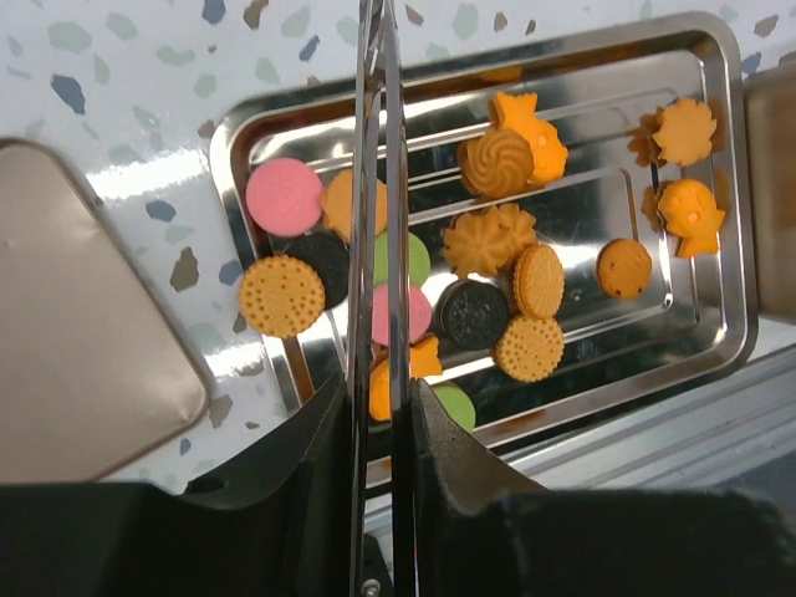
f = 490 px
Moving the steel tray near [687, 332] which way, left or right, would make it more off-centre in the picture?
right
Would the NumPy slice img[:, img.shape[1] // 2:] include the steel tray near [687, 332]?
yes
